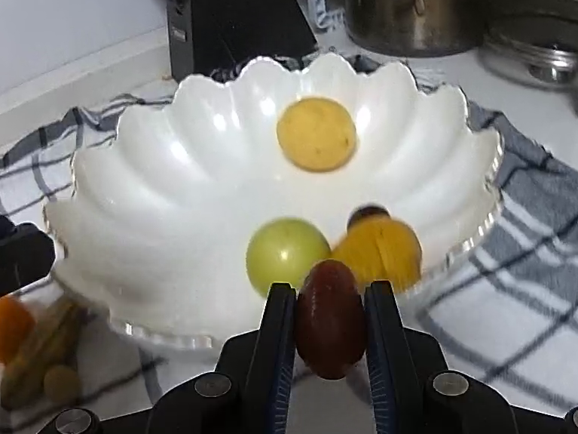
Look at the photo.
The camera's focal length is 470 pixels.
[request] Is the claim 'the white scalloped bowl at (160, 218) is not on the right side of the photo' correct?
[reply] Yes
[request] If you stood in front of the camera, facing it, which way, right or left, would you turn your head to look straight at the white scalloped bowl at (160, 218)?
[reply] Right
